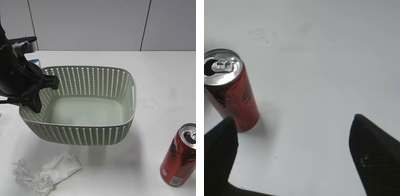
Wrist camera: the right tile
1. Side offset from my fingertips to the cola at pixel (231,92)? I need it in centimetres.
That's 7.1 centimetres left.
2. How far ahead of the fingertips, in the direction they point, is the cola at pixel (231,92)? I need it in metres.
Still 0.110 metres.
